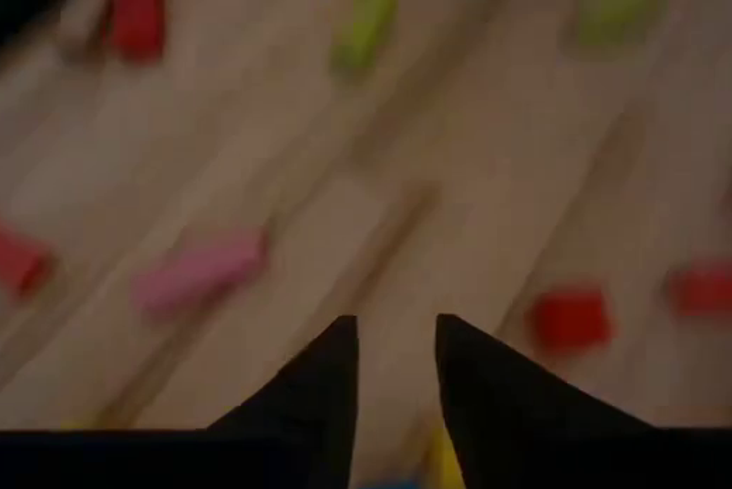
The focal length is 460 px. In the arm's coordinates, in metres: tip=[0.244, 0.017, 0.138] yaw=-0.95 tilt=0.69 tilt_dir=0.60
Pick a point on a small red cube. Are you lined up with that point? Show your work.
Small red cube: at (569, 319)
Where the gripper would land if it went straight down: (370, 383)
Gap right in the image ~ 0.102 m
Gap up in the image ~ 0.031 m
Image right, in the arm's axes = (cos(yaw), sin(yaw)) = (cos(-0.95), sin(-0.95)) = (0.582, -0.813)
Image up, in the arm's axes = (-sin(yaw), cos(yaw)) = (0.813, 0.582)
Move = gap right * image right + gap up * image up = 0.102 * (0.582, -0.813) + 0.031 * (0.813, 0.582) = (0.085, -0.065) m
Goal = tip + move = (0.244, 0.017) + (0.085, -0.065) = (0.329, -0.048) m
Length of the move = sqrt(0.085**2 + (-0.065)**2) = 0.107 m
Lined up (within 0.02 m)? 0.107 >= 0.02, so no
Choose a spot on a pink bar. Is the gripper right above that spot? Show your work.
Pink bar: at (200, 272)
Where the gripper would land if it went straight down: (370, 383)
Gap right in the image ~ -0.095 m
Gap up in the image ~ 0.059 m
Image right, in the arm's axes = (cos(yaw), sin(yaw)) = (cos(-0.95), sin(-0.95)) = (0.582, -0.813)
Image up, in the arm's axes = (-sin(yaw), cos(yaw)) = (0.813, 0.582)
Move = gap right * image right + gap up * image up = -0.095 * (0.582, -0.813) + 0.059 * (0.813, 0.582) = (-0.007, 0.112) m
Goal = tip + move = (0.244, 0.017) + (-0.007, 0.112) = (0.237, 0.129) m
Length of the move = sqrt((-0.007)**2 + 0.112**2) = 0.112 m
Lined up (within 0.02 m)? 0.112 >= 0.02, so no
